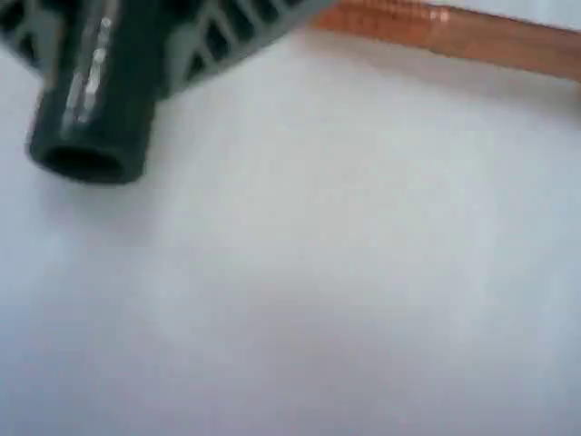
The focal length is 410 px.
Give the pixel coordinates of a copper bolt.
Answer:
(453, 32)

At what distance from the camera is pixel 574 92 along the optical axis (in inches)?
6.02

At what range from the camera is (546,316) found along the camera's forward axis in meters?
0.184

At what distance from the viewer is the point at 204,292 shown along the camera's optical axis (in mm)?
190

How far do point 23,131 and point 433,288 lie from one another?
0.614 feet

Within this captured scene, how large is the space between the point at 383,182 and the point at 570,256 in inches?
3.37

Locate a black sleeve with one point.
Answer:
(86,108)

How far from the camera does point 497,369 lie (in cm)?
19.4

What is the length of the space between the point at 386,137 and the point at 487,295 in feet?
0.277

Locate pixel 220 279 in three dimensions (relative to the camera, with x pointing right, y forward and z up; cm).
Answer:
(-3.0, 18.9, -3.1)

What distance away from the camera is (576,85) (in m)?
0.152

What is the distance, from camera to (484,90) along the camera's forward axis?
15.6cm

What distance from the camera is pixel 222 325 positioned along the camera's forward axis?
0.193 m

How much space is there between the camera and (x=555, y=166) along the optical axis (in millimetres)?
163

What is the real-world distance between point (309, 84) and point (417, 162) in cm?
5.3

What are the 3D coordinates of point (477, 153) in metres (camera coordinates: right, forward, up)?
(0.076, 0.164, 0.023)
